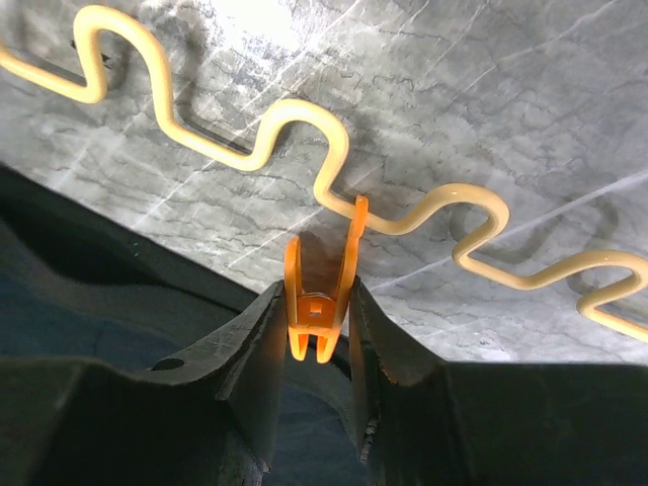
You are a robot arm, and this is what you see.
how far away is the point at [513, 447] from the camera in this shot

Estimated at 3.0 centimeters.

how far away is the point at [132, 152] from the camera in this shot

Estimated at 12.9 centimeters.

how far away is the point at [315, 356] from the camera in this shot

Estimated at 18.4 centimeters.

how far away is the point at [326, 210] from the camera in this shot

Estimated at 13.1 centimeters.

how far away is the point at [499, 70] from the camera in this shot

Estimated at 9.4 centimeters.

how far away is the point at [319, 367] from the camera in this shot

Estimated at 18.7 centimeters.

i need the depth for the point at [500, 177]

It's roughly 11.3 centimeters from the lens.

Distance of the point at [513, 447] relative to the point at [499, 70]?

Close to 9.0 centimeters.

